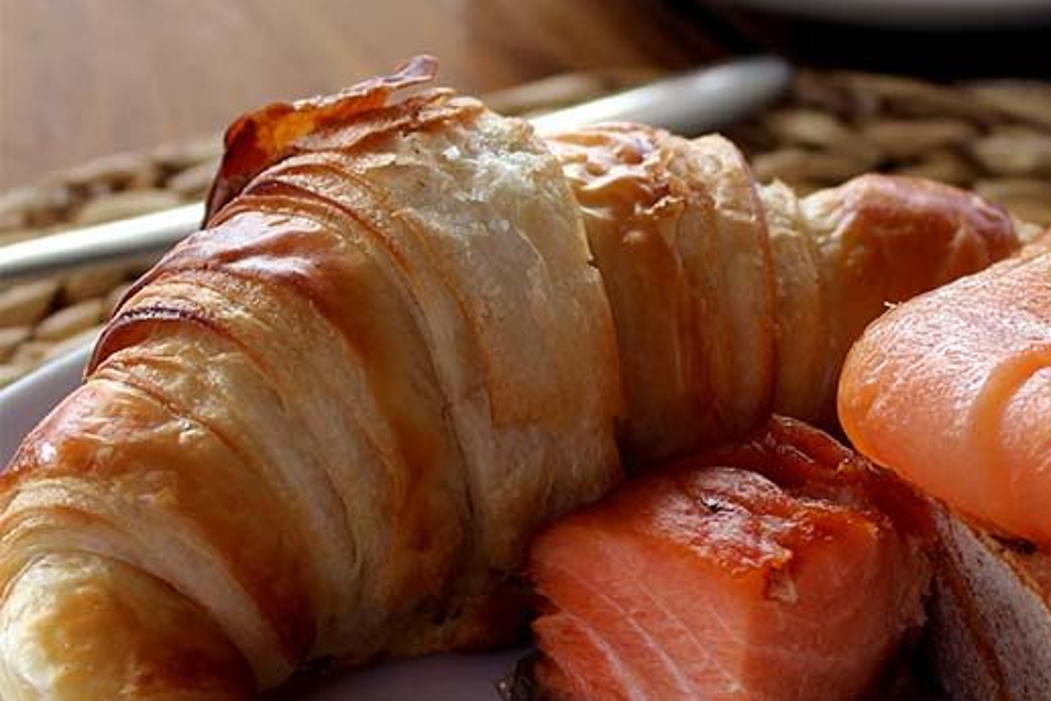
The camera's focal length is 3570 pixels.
Input: What's the range from the camera to the smoked salmon slice at <730, 602>? Give it in centimeters.
Output: Maybe 37.0 cm.
